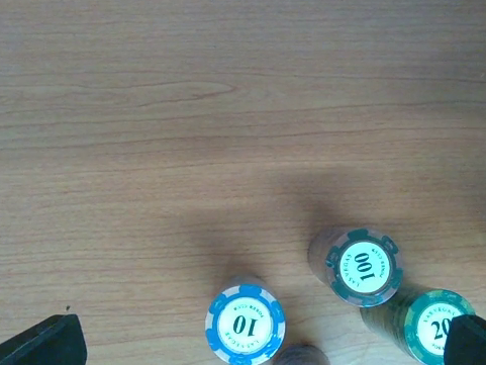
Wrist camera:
the chip at <244, 321> width estimate: 39mm
